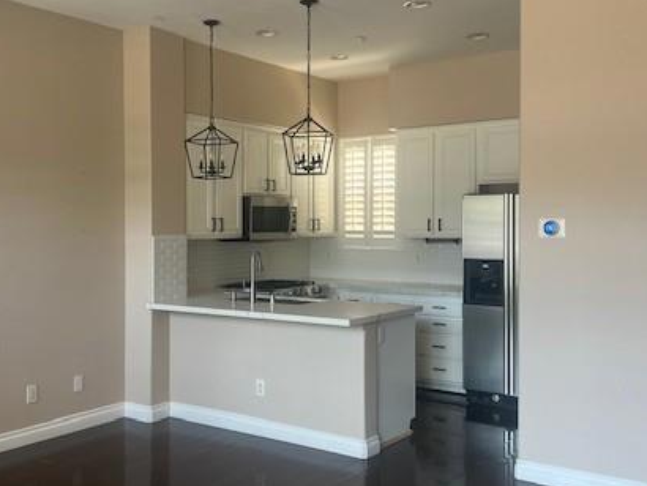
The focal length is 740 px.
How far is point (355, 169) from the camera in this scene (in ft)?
24.7

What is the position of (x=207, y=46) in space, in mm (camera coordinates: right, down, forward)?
(-951, -1611, 5979)

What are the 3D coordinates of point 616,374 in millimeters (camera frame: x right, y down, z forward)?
(1577, 712, 4174)

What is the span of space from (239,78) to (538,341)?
3.41 m

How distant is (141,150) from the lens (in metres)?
5.47

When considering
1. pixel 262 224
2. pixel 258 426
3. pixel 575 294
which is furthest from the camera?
pixel 262 224

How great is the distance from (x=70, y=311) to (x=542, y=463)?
324cm

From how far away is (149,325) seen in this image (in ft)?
18.0

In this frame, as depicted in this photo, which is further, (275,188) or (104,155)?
(275,188)

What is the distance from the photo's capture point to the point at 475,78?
662 cm

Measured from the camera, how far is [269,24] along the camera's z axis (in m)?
5.40

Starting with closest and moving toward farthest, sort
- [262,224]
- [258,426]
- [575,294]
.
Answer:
[575,294] < [258,426] < [262,224]

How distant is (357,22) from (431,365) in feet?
9.81

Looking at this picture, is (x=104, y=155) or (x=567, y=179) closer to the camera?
(x=567, y=179)

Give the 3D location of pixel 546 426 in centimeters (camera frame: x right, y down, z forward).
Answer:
(127, 105, 438)

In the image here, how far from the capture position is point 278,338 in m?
5.14

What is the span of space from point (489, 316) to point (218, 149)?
2.54m

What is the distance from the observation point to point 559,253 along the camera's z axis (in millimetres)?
4324

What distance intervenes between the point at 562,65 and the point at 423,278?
3257 mm

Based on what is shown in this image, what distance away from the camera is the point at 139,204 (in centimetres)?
549

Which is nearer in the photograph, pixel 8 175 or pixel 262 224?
pixel 8 175

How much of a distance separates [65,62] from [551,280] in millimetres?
3527

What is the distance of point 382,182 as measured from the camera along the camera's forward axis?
733cm
